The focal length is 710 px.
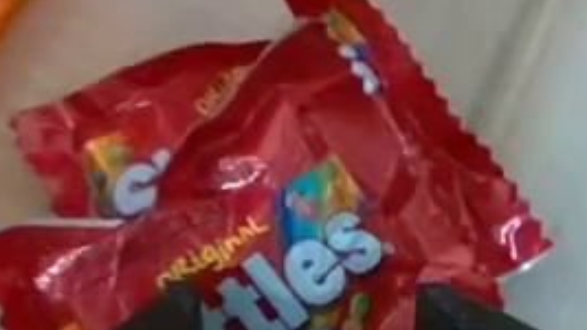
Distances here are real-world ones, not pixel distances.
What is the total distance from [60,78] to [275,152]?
62mm

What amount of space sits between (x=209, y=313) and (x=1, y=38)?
0.088m

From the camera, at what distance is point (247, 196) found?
0.118 meters

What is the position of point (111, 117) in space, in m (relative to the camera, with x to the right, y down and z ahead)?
(-0.036, -0.009, 0.138)

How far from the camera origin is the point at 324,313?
113mm

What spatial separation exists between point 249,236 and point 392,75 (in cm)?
3.8

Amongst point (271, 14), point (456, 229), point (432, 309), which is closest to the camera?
point (432, 309)

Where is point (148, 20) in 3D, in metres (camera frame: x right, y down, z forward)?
(-0.032, -0.032, 0.157)

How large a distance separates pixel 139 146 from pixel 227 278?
0.117 ft

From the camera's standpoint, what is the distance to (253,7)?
6.10 inches

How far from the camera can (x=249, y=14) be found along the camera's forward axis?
155mm

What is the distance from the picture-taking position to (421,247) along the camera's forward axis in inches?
4.65

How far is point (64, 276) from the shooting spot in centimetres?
11.4

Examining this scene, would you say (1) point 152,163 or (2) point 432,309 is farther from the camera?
(1) point 152,163

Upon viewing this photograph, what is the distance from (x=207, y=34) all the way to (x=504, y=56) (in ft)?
0.202

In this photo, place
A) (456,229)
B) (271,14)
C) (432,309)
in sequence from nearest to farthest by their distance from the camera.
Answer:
(432,309)
(456,229)
(271,14)

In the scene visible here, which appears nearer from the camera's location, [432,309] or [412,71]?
[432,309]

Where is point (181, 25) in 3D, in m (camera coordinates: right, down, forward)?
(-0.025, -0.030, 0.156)

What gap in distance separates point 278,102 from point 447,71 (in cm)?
4.2

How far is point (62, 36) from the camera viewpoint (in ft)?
0.517

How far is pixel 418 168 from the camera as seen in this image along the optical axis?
12.2cm

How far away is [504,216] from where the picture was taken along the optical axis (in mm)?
123

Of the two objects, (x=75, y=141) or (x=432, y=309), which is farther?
(x=75, y=141)
